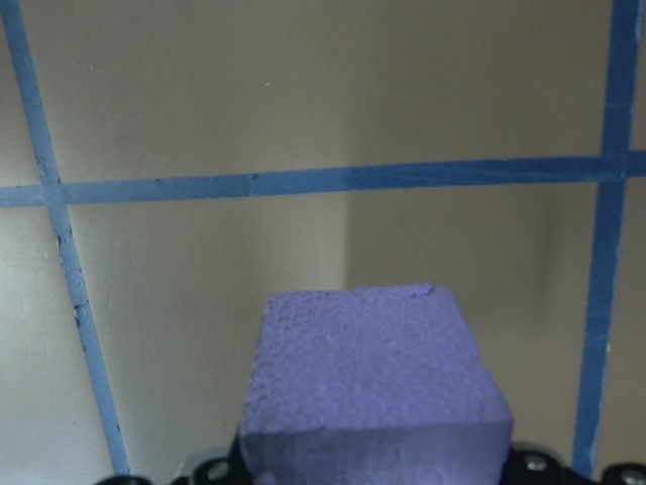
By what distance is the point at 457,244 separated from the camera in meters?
0.195

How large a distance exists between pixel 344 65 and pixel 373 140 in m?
0.031

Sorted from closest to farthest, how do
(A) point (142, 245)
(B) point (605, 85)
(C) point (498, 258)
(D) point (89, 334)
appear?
(B) point (605, 85)
(C) point (498, 258)
(A) point (142, 245)
(D) point (89, 334)

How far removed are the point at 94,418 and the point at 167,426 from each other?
43 millimetres

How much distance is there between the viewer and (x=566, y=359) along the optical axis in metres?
0.203

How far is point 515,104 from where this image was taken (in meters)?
0.176

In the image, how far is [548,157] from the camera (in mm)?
179

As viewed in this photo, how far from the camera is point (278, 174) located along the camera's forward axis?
19.8 cm

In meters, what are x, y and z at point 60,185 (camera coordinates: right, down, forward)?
(-0.123, -0.026, 0.215)

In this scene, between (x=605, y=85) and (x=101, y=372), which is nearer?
(x=605, y=85)

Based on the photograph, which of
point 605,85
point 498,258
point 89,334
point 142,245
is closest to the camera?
point 605,85

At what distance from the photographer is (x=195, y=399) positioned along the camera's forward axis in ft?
0.794

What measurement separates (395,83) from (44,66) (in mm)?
150

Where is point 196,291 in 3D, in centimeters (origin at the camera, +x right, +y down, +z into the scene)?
(-6.2, 2.4, 22.2)

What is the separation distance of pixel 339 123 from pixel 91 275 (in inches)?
5.61

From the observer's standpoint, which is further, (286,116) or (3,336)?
(3,336)

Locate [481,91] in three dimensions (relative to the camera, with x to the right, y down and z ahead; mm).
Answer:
(59, -57, 176)

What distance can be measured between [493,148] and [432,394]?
4.16 inches

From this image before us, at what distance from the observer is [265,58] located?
18.5 cm

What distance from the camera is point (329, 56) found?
0.594 ft

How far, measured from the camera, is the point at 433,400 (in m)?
0.116

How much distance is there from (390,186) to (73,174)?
0.473 ft

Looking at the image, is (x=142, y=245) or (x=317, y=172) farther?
(x=142, y=245)
